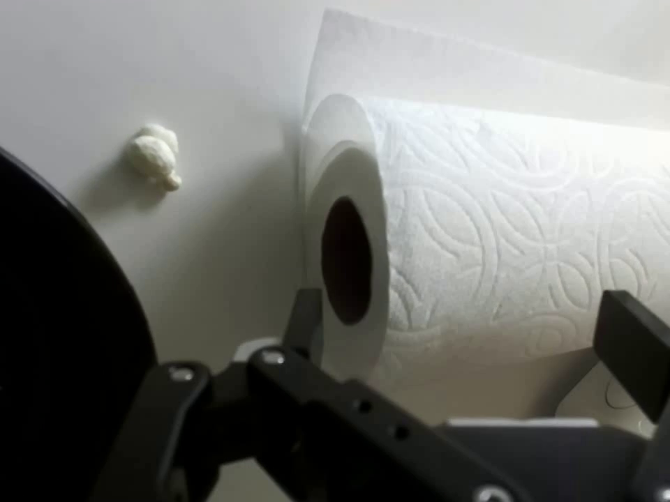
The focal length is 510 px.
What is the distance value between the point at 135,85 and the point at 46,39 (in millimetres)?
28

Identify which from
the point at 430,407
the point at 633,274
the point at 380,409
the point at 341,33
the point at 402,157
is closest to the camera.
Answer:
the point at 380,409

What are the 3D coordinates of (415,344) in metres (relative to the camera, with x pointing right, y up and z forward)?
(0.026, -0.030, 0.162)

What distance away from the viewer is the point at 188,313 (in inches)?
8.02

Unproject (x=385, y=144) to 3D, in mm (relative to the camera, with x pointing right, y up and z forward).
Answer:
(16, 34, 161)

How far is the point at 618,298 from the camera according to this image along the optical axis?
0.14 m

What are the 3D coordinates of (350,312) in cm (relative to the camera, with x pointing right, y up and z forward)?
(0.6, -2.3, 19.2)

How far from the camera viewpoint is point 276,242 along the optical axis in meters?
0.22

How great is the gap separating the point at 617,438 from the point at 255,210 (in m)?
0.15

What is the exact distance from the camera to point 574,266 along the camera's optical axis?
18.1 cm

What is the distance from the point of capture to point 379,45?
0.732 feet

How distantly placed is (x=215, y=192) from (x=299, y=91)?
0.06 meters

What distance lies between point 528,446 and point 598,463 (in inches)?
0.44

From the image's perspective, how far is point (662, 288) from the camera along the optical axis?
8.00 inches

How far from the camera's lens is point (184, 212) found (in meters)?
0.20

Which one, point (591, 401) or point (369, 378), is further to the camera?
point (591, 401)

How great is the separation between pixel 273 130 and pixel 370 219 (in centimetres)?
7.0

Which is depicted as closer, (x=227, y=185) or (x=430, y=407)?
(x=227, y=185)

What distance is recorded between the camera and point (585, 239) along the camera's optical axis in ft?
0.60

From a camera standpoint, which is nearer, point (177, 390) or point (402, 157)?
point (177, 390)

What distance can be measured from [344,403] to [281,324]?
0.13 m

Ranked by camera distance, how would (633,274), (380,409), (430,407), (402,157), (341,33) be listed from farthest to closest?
(430,407) > (341,33) > (633,274) > (402,157) > (380,409)

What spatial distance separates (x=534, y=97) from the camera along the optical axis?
10.89 inches
